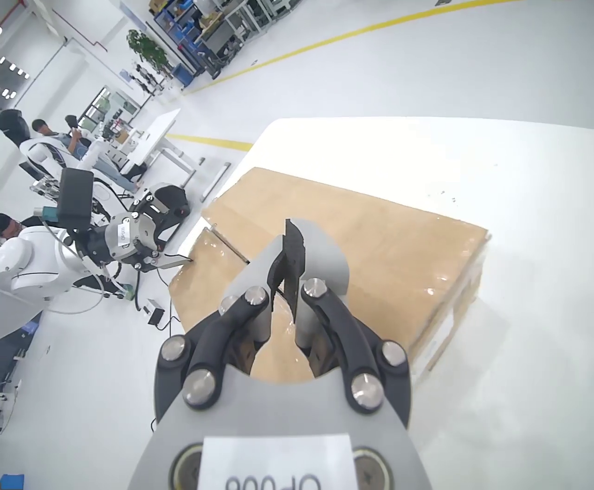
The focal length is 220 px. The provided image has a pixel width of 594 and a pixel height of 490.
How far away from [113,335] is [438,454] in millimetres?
2606

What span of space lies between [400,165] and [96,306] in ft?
10.864

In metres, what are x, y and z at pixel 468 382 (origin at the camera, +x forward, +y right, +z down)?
(0.217, 0.190, 0.155)

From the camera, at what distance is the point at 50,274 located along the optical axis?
29.6cm

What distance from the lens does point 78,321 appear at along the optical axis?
8.431ft

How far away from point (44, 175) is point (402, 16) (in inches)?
116.17

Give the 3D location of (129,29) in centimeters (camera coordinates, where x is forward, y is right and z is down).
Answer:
(428.1, -337.9, -439.4)

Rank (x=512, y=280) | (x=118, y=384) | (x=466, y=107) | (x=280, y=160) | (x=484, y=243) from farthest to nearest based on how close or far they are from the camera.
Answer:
1. (x=118, y=384)
2. (x=466, y=107)
3. (x=280, y=160)
4. (x=512, y=280)
5. (x=484, y=243)

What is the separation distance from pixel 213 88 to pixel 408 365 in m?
4.854

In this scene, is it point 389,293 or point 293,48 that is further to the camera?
point 293,48

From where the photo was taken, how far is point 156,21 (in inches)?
150.35

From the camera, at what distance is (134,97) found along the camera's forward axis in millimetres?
5015

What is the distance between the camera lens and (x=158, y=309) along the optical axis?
168.3cm

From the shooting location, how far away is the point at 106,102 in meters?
4.778

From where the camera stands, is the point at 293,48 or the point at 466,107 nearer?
the point at 466,107

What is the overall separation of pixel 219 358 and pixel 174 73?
6.121m

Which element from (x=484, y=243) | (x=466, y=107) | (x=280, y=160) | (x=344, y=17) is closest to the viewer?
(x=484, y=243)

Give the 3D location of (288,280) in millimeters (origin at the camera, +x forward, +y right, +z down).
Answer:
(114, -1, 23)

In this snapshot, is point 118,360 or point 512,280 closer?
point 512,280

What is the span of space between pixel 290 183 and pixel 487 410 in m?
0.319

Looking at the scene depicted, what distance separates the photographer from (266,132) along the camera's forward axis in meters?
0.745

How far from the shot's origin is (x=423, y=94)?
1201 millimetres

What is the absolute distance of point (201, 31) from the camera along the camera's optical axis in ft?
12.676
